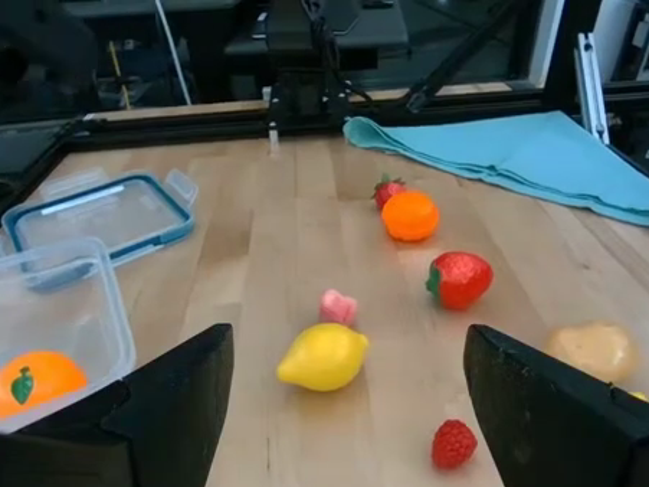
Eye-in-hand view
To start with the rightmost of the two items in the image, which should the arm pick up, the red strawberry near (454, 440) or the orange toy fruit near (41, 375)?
the red strawberry
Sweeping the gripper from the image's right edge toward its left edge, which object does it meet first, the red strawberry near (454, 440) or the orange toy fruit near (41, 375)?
the red strawberry
